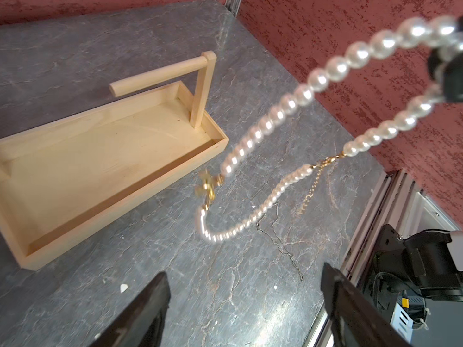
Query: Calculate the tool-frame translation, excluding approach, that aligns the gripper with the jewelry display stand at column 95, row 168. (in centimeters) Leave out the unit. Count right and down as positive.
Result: -23.0, 6.8
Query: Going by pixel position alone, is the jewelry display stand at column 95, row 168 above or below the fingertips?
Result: above
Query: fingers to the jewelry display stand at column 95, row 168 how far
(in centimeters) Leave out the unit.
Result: 32.5
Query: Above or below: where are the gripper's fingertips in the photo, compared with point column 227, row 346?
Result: above
